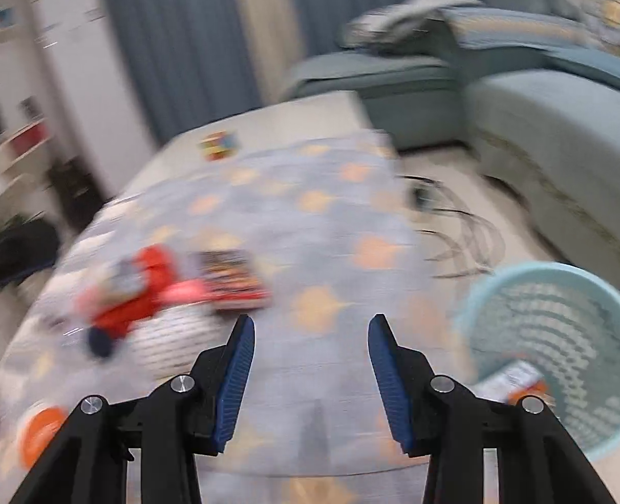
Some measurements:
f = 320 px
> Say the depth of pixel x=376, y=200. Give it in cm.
40.9
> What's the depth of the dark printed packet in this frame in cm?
31.2
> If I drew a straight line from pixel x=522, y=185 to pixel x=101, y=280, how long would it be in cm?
107.4
